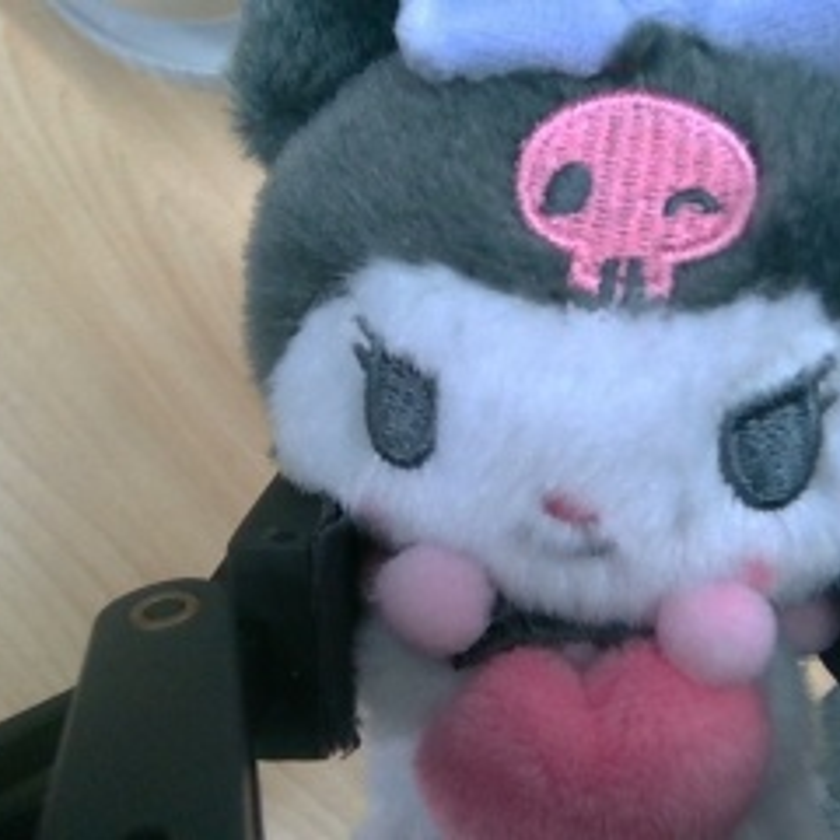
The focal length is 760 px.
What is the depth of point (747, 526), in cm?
7.0
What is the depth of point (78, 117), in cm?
28.3
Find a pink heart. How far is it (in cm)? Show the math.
Location: (610, 750)
Edge pixels: (425, 740), (768, 740)
Apparent size = 768 - 425 = 343 px
Real size: about 3.2 cm
Distance from the camera = focal length * real size / apparent size = 760 * 3.2 / 343 = 7.1 cm
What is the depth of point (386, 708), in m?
0.078
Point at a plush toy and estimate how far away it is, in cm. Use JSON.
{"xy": [638, 288], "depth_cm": 6.5}
